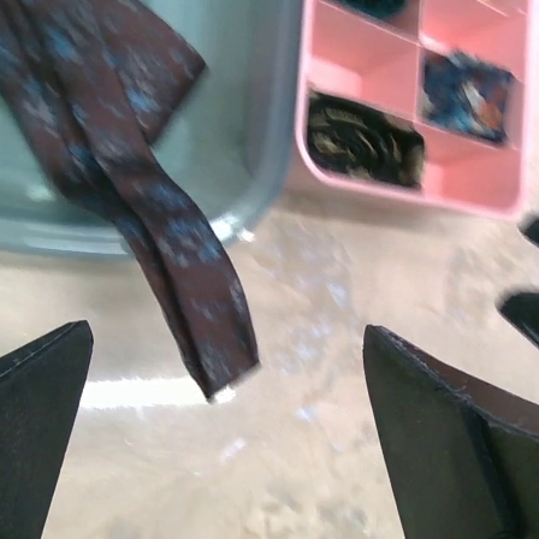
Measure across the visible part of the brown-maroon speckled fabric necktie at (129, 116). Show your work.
Real size ≈ 11.7 cm
Edges: (52, 180), (201, 58)
Size in the image = √((201 − 52)² + (180 − 58)²) = 193 px
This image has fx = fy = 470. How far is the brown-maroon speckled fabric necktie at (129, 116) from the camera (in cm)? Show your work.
Distance = focal length × real size / size in the image = 470 × 11.7 / 193 = 28.5 cm
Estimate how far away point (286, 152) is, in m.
0.278
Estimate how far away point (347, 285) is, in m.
0.404
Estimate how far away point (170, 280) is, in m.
0.225
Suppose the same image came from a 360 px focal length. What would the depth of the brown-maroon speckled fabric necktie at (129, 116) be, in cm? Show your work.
Distance = focal length × real size / size in the image = 360 × 11.7 / 193 = 21.8 cm
